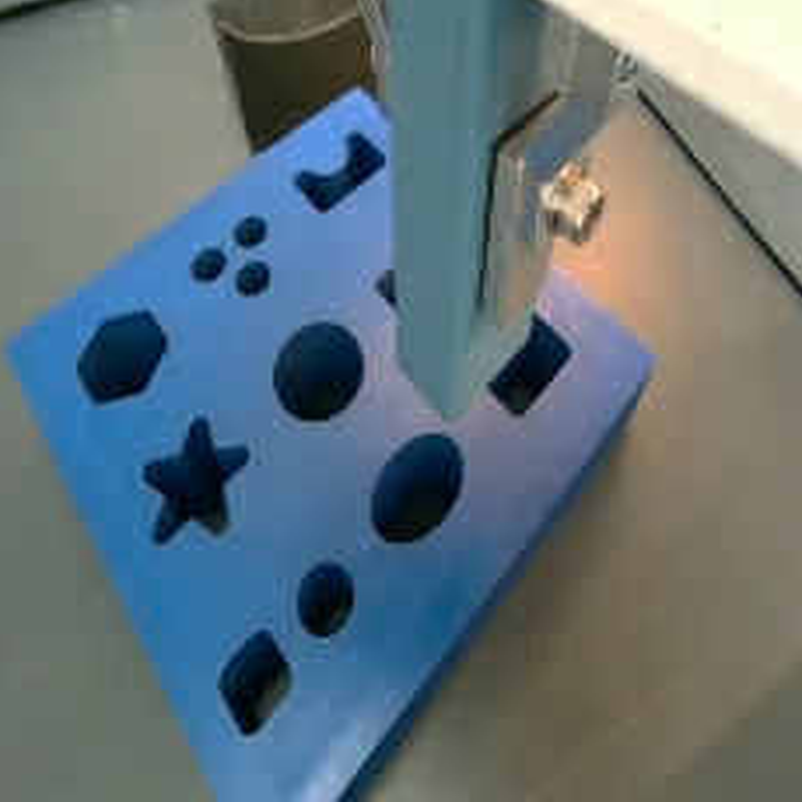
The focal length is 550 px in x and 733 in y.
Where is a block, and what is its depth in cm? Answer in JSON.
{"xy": [299, 548], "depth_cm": 22.5}
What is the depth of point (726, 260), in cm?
36.1
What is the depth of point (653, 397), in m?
0.314
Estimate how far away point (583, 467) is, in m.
0.246
